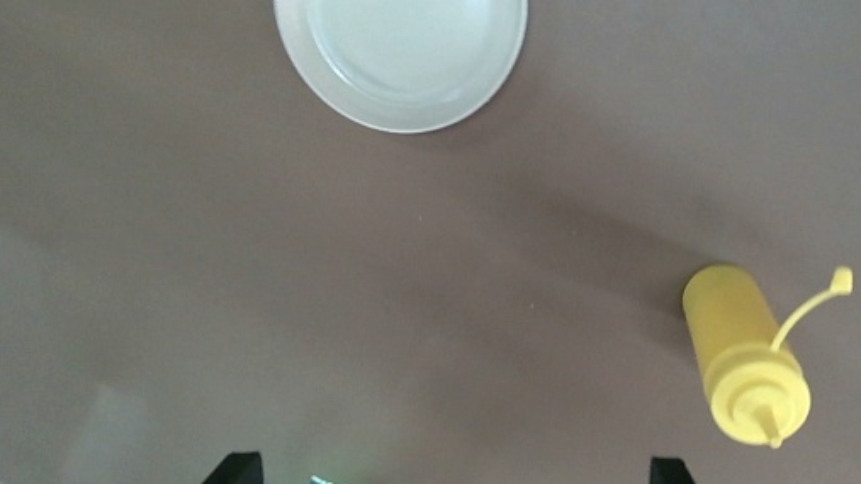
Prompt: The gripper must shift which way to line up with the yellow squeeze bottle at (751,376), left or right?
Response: Right!

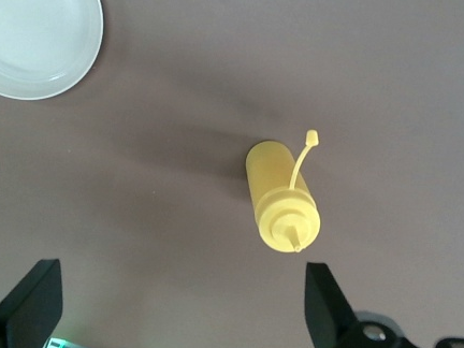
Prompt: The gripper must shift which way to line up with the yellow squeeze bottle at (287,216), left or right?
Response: Right!

